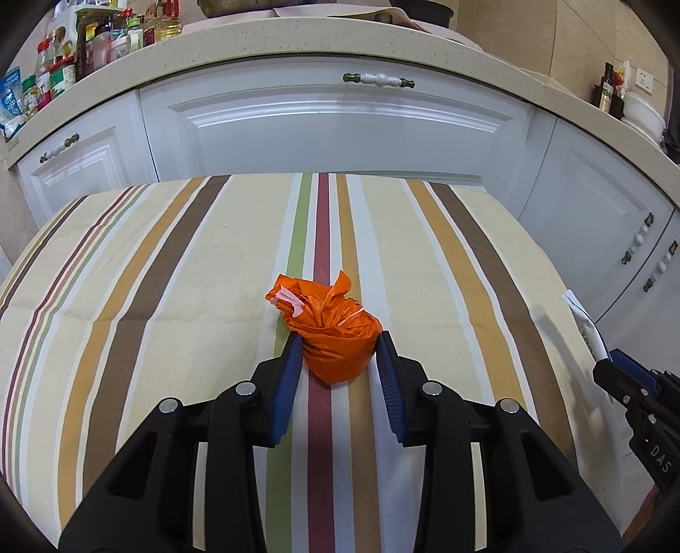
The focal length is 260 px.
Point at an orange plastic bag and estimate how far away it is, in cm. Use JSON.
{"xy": [338, 333], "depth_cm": 11.1}
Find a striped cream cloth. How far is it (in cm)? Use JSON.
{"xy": [133, 302], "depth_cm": 15.7}
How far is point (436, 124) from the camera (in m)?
0.415
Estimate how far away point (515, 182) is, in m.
0.541
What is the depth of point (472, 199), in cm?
29.4
